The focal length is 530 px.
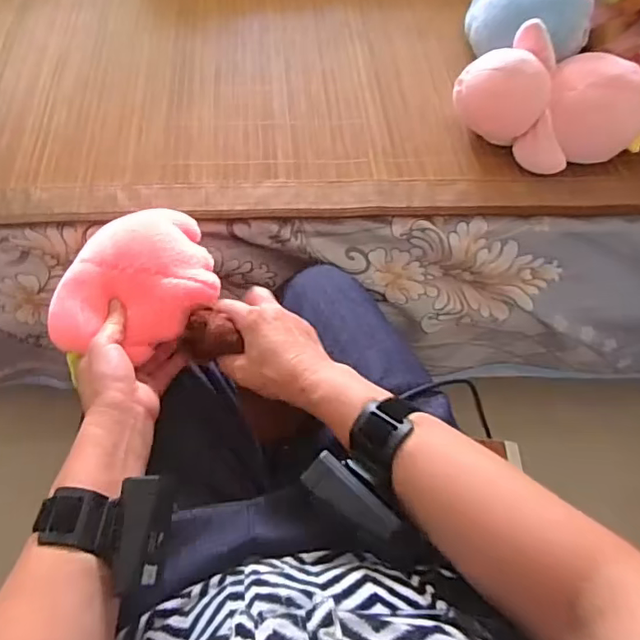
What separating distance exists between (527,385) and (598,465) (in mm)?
253

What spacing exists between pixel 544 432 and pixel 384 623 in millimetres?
1579

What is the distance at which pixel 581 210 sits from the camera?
2.361 ft

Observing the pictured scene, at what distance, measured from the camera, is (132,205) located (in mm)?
615

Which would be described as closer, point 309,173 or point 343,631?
point 343,631

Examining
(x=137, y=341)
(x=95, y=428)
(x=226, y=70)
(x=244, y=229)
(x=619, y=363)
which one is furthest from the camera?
(x=619, y=363)

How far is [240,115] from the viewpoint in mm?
701

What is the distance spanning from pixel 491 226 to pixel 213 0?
58.7 centimetres

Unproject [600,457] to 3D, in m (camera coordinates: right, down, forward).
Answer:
(0.728, 0.340, 1.638)

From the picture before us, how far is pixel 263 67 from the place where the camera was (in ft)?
2.46

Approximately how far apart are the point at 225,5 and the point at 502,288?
2.052 ft

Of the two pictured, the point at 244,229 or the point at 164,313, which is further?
the point at 244,229

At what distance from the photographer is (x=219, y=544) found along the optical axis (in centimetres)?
42.6

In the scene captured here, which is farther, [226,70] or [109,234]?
[226,70]

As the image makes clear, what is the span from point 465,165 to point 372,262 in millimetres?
178

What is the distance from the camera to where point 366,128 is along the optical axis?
0.72m

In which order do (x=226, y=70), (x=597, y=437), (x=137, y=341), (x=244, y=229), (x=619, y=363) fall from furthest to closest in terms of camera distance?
(x=597, y=437) → (x=619, y=363) → (x=226, y=70) → (x=244, y=229) → (x=137, y=341)

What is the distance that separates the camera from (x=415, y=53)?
31.38 inches

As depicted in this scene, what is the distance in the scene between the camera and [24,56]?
0.71 metres

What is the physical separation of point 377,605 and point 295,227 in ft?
1.38

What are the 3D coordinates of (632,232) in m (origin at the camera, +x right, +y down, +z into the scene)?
(0.392, -0.122, 0.740)

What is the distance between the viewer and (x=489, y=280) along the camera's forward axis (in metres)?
0.72

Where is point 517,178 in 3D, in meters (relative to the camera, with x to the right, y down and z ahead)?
(0.251, -0.190, 0.711)
